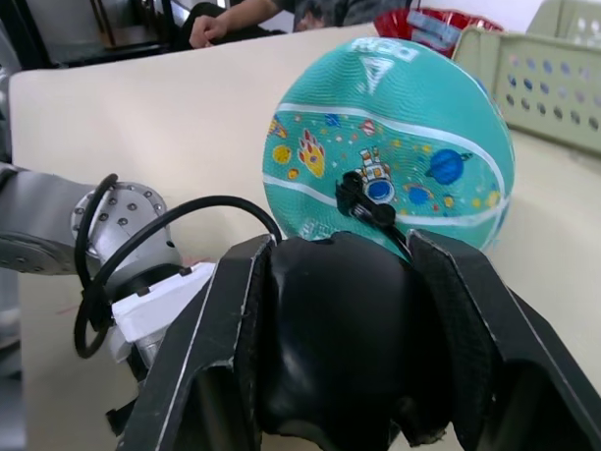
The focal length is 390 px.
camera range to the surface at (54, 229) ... 0.24 m
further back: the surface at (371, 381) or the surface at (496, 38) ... the surface at (496, 38)
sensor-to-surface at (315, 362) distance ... 0.07 m
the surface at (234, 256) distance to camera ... 0.08 m
